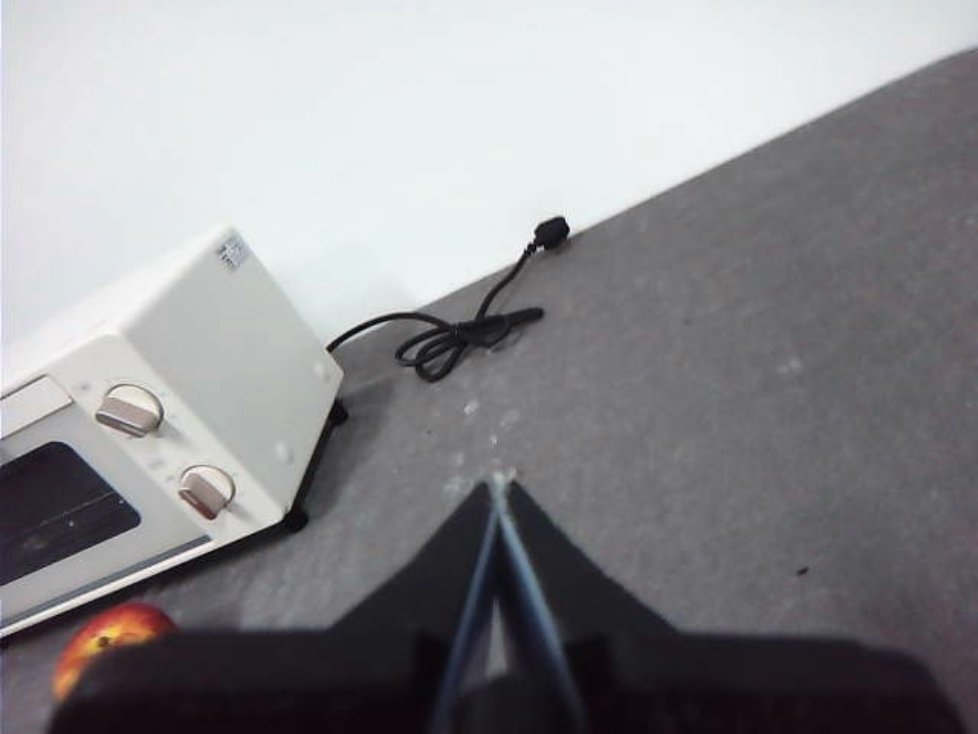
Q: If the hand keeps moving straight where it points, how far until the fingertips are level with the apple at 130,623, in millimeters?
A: 221 millimeters
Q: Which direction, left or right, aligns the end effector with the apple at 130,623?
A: left
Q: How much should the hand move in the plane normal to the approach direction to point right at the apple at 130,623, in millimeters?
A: left: 225 millimeters / down: 227 millimeters
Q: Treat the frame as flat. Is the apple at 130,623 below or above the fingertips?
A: below
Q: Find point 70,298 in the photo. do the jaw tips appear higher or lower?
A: lower
